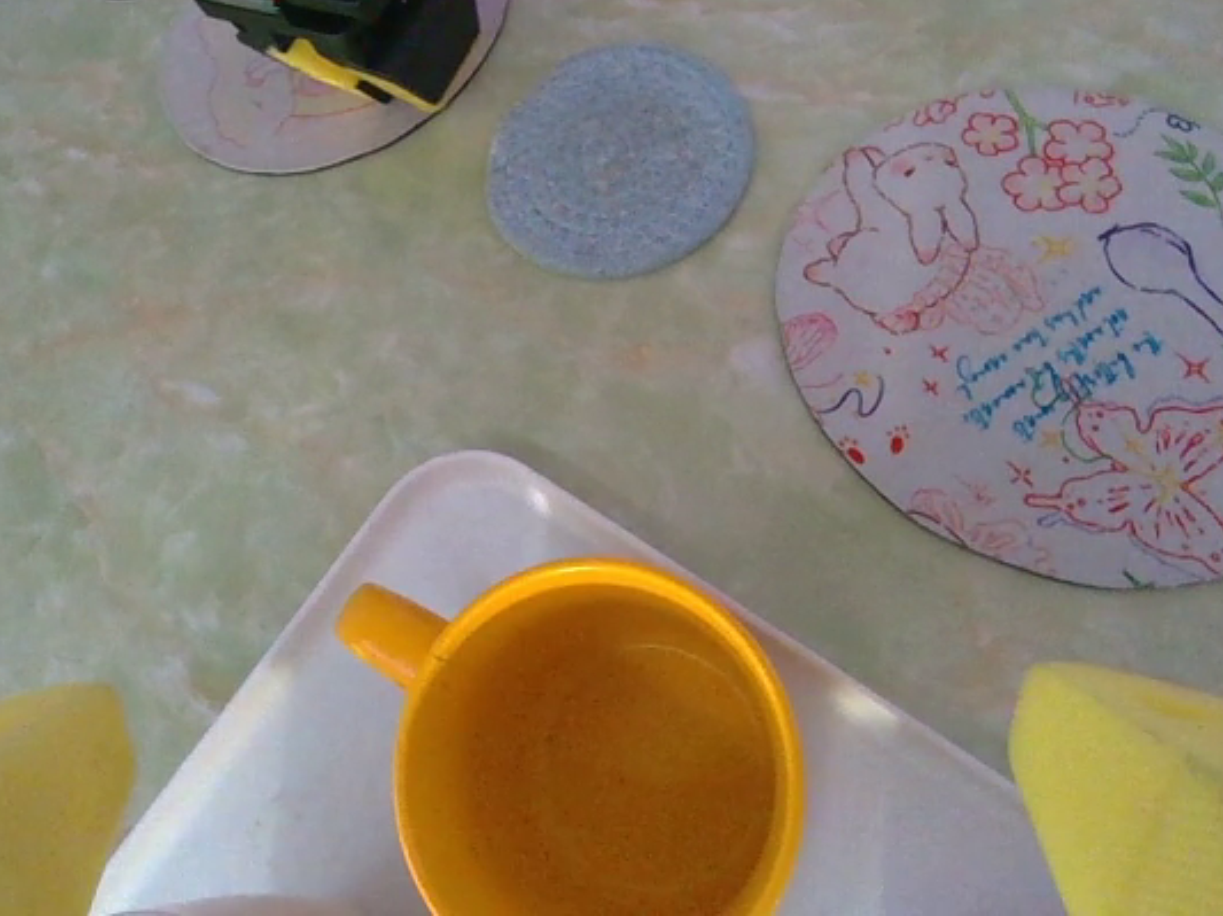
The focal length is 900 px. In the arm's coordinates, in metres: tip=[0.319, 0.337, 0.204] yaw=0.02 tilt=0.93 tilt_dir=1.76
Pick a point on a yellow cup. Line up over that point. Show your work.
Yellow cup: at (593, 756)
Spot straight below the gripper: (711, 786)
Offset right in the image ≈ -0.034 m
Offset up in the image ≈ 0.009 m
Image right, in the arm's axes = (cos(yaw), sin(yaw)) = (cos(0.02), sin(0.02)) = (1.000, 0.020)
Image up, in the arm's axes = (-sin(yaw), cos(yaw)) = (-0.020, 1.000)
Move = offset right · image right + offset up · image up = -0.034 · (1.000, 0.020) + 0.009 · (-0.020, 1.000) = (-0.034, 0.008) m
New position = tip + move = (0.319, 0.337) + (-0.034, 0.008) = (0.285, 0.345) m
Length of the move = √((-0.034)² + 0.008²) = 0.035 m
Lined up before the move (within 0.02 m)? 0.035 ≥ 0.02, so no
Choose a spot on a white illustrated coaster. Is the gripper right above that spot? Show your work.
White illustrated coaster: at (1040, 331)
Spot straight below the gripper: (711, 786)
Offset right in the image ≈ 0.117 m
Offset up in the image ≈ 0.130 m
Image right, in the arm's axes = (cos(yaw), sin(yaw)) = (cos(0.02), sin(0.02)) = (1.000, 0.020)
Image up, in the arm's axes = (-sin(yaw), cos(yaw)) = (-0.020, 1.000)
Move = offset right · image right + offset up · image up = 0.117 · (1.000, 0.020) + 0.130 · (-0.020, 1.000) = (0.114, 0.132) m
New position = tip + move = (0.319, 0.337) + (0.114, 0.132) = (0.433, 0.469) m
Length of the move = √(0.114² + 0.132²) = 0.174 m
Lined up (within 0.02 m)? 0.174 ≥ 0.02, so no
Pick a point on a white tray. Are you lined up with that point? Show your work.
White tray: at (283, 712)
Spot straight below the gripper: (711, 786)
Offset right in the image ≈ -0.136 m
Offset up in the image ≈ 0.025 m
Image right, in the arm's axes = (cos(yaw), sin(yaw)) = (cos(0.02), sin(0.02)) = (1.000, 0.020)
Image up, in the arm's axes = (-sin(yaw), cos(yaw)) = (-0.020, 1.000)
Move = offset right · image right + offset up · image up = -0.136 · (1.000, 0.020) + 0.025 · (-0.020, 1.000) = (-0.137, 0.022) m
New position = tip + move = (0.319, 0.337) + (-0.137, 0.022) = (0.182, 0.359) m
Length of the move = √((-0.137)² + 0.022²) = 0.139 m
Lined up (within 0.02 m)? 0.139 ≥ 0.02, so no
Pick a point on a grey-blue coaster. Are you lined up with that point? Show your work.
Grey-blue coaster: at (620, 159)
Spot straight below the gripper: (711, 786)
Offset right in the image ≈ -0.015 m
Offset up in the image ≈ 0.223 m
Image right, in the arm's axes = (cos(yaw), sin(yaw)) = (cos(0.02), sin(0.02)) = (1.000, 0.020)
Image up, in the arm's axes = (-sin(yaw), cos(yaw)) = (-0.020, 1.000)
Move = offset right · image right + offset up · image up = -0.015 · (1.000, 0.020) + 0.223 · (-0.020, 1.000) = (-0.019, 0.223) m
New position = tip + move = (0.319, 0.337) + (-0.019, 0.223) = (0.300, 0.560) m
Length of the move = √((-0.019)² + 0.223²) = 0.224 m
Lined up (within 0.02 m)? 0.224 ≥ 0.02, so no
